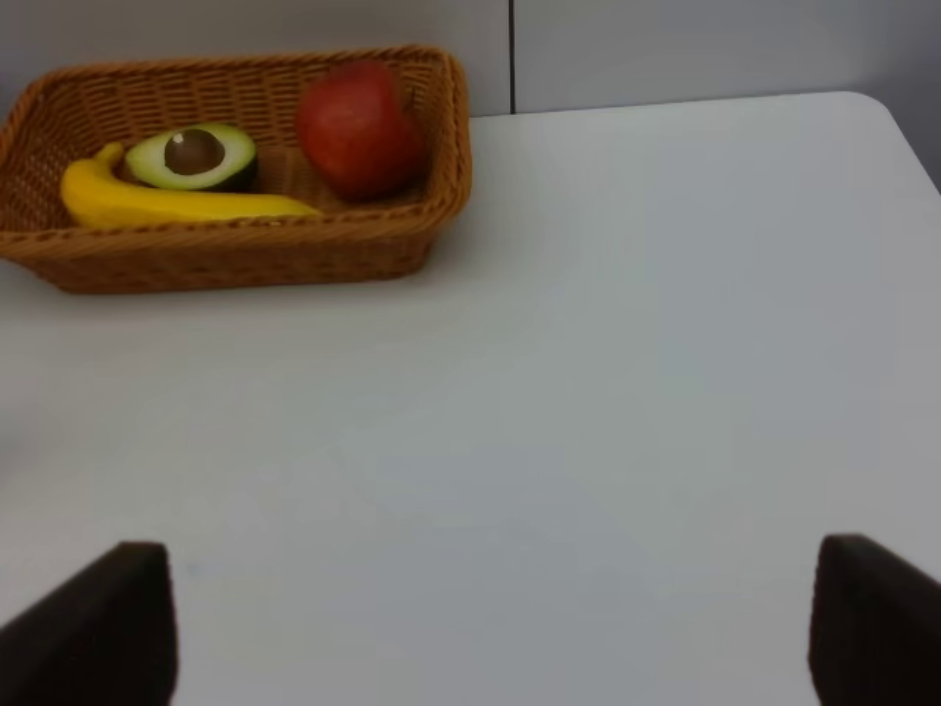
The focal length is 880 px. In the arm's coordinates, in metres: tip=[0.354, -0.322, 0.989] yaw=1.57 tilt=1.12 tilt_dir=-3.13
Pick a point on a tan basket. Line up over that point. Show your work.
Tan basket: at (222, 258)
Going straight down, the gripper lands: below the image
Offset right in the image ≈ -0.149 m
Offset up in the image ≈ 0.326 m
Image right, in the arm's axes = (cos(yaw), sin(yaw)) = (cos(1.57), sin(1.57)) = (0.001, 1.000)
Image up, in the arm's axes = (-sin(yaw), cos(yaw)) = (-1.000, 0.001)
Move = offset right · image right + offset up · image up = -0.149 · (0.001, 1.000) + 0.326 · (-1.000, 0.001) = (-0.326, -0.149) m
Target = tip + move = (0.354, -0.322) + (-0.326, -0.149) = (0.028, -0.471) m
Length of the move = √((-0.326)² + (-0.149)²) = 0.358 m
Already lined up (within 0.02 m)? 0.358 ≥ 0.02, so no
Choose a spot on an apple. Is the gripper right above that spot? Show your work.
Apple: at (360, 131)
Going straight down, the gripper lands: below the image
Offset right in the image ≈ -0.072 m
Offset up in the image ≈ 0.399 m
Image right, in the arm's axes = (cos(yaw), sin(yaw)) = (cos(1.57), sin(1.57)) = (0.001, 1.000)
Image up, in the arm's axes = (-sin(yaw), cos(yaw)) = (-1.000, 0.001)
Move = offset right · image right + offset up · image up = -0.072 · (0.001, 1.000) + 0.399 · (-1.000, 0.001) = (-0.399, -0.072) m
Target = tip + move = (0.354, -0.322) + (-0.399, -0.072) = (-0.045, -0.394) m
Length of the move = √((-0.399)² + (-0.072)²) = 0.405 m
Lined up (within 0.02 m)? 0.405 ≥ 0.02, so no
